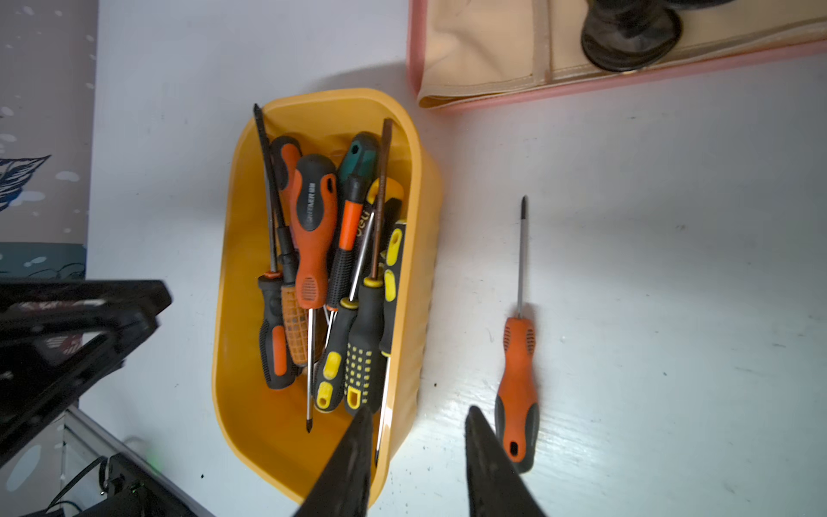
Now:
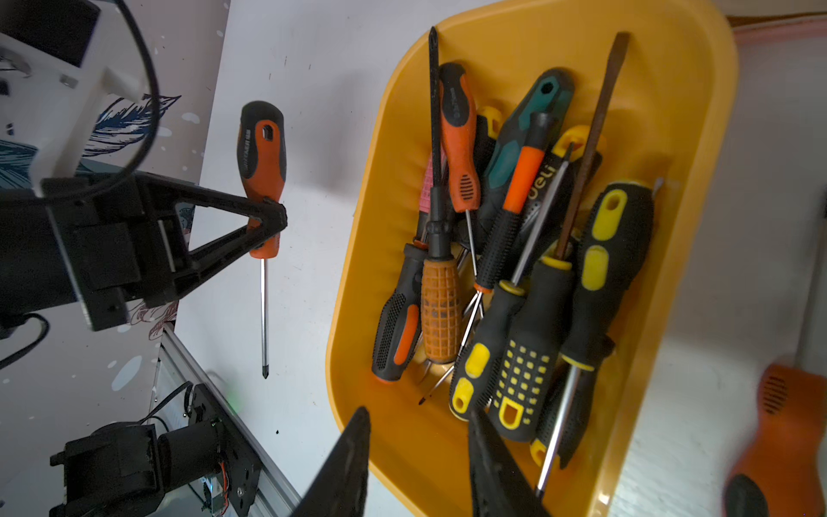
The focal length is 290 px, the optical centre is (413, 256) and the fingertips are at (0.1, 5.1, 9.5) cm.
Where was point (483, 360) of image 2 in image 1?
[336, 364]
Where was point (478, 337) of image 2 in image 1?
[331, 347]
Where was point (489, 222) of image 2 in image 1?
[331, 255]
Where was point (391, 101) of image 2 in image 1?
[239, 166]
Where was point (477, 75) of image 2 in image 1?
[307, 140]
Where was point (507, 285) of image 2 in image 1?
[345, 303]
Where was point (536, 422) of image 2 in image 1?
[373, 400]
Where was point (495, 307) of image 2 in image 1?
[341, 321]
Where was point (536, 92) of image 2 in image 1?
[349, 152]
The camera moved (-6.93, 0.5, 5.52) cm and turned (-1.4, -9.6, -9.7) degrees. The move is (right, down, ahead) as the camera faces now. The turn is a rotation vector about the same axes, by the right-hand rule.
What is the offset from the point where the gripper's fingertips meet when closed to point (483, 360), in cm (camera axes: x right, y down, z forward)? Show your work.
Same point in image 1: (336, 364)
Lens distortion: small
Without the rotation = (336, 364) rotated by (1.4, 9.6, 9.7) degrees = (371, 343)
Shift in x = 371 − 483 = -112 px
Pixels from centre = 371 − 413 = -42 px
Depth = (focal length × move right − pixels from centre × move ahead) / shift = (290 × (-6.93) − (-42) × 5.52) / (-112) = (-2009.7 − (-231.84)) / (-112) = -1777.86 / (-112) = 15.9 cm
Right of the camera ≈ 3.8 cm
Down from the camera ≈ 5.3 cm
Offset = (right, down, depth) − fingertips = (3.8, 5.3, 15.9) − (0.1, 5.1, 9.5) = (3.7, 0.2, 6.4) cm
Would the fingertips close on that exact spot? no
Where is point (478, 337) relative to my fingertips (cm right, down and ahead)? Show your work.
Same point in image 1: (331, 347)
Lens distortion: small
Without the rotation = (331, 347) rotated by (1.4, 9.6, 9.7) degrees = (369, 326)
Shift in x = 369 − 478 = -109 px
Pixels from centre = 369 − 413 = -44 px
Depth = (focal length × move right − pixels from centre × move ahead) / shift = (290 × (-6.93) − (-44) × 5.52) / (-109) = (-2009.7 − (-242.88)) / (-109) = -1766.82 / (-109) = 16.2 cm
Right of the camera ≈ 3.6 cm
Down from the camera ≈ 4.2 cm
Offset = (right, down, depth) − fingertips = (3.6, 4.2, 16.2) − (0.1, 5.1, 9.5) = (3.5, -0.9, 6.7) cm
Would the fingertips close on that exact spot? no
